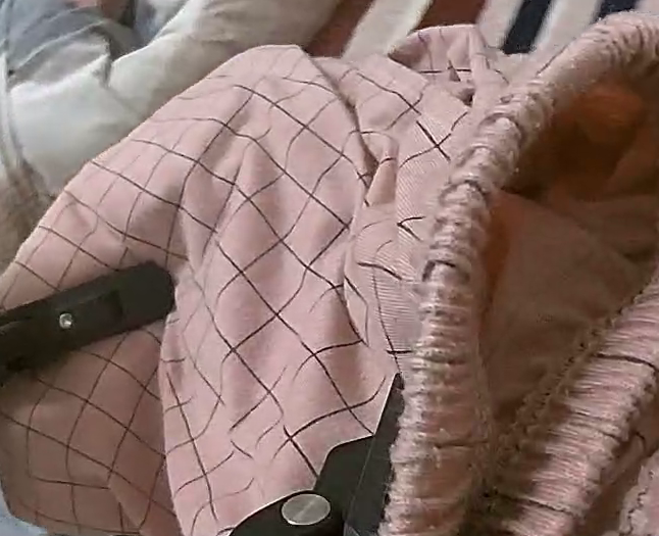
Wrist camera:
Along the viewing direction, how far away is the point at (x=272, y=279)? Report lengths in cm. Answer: The camera is 17 cm from the point at (x=272, y=279).
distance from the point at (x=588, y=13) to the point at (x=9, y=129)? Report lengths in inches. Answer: About 23 in, straight-line.
